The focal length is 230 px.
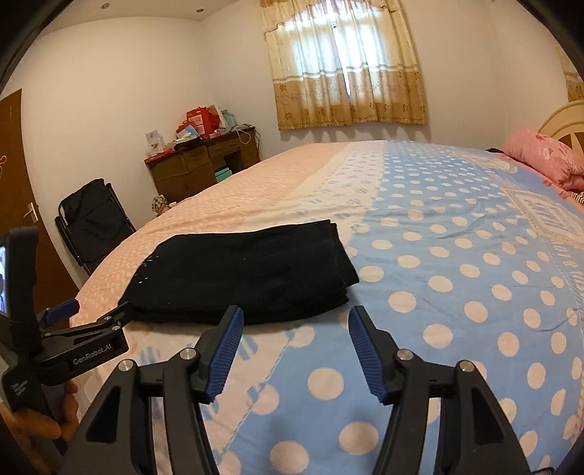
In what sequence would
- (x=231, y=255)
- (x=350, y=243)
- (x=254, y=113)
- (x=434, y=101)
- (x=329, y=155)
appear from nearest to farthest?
(x=231, y=255) → (x=350, y=243) → (x=329, y=155) → (x=434, y=101) → (x=254, y=113)

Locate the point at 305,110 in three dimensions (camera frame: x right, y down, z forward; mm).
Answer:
(118, -1411, 1937)

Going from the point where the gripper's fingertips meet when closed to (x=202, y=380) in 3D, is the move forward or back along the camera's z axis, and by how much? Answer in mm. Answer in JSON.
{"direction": "back", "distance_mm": 65}

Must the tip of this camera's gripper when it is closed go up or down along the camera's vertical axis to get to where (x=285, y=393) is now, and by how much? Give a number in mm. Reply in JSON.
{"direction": "down", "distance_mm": 80}

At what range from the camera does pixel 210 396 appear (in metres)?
0.062

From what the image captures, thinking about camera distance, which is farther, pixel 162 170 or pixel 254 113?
pixel 254 113

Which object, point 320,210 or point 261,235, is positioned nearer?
point 261,235

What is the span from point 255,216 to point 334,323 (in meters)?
0.301

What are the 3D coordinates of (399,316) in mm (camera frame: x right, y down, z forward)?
(104, 64, 200)

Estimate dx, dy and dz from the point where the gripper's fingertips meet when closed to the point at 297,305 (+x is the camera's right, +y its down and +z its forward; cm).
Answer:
(0.2, 1.5, 8.3)

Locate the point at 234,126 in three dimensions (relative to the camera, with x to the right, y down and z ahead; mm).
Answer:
(-687, -1436, 2233)

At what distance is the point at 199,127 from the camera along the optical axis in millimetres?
1939

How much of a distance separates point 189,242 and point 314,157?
2.503 feet

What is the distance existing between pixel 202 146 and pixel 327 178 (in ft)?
5.051

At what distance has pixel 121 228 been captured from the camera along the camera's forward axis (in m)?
1.370

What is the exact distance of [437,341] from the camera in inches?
6.37

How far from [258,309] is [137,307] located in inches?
5.92

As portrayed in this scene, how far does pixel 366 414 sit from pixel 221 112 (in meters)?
2.736

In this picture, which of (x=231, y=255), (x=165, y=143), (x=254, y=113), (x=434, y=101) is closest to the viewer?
(x=231, y=255)

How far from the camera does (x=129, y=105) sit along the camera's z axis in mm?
1321

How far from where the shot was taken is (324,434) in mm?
125

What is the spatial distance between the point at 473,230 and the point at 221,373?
0.401 meters

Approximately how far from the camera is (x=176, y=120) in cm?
184.0

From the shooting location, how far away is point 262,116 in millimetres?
2187

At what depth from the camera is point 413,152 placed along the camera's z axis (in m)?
0.852

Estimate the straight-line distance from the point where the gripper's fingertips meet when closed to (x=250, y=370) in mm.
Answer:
95

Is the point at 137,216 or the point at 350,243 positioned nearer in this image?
the point at 350,243
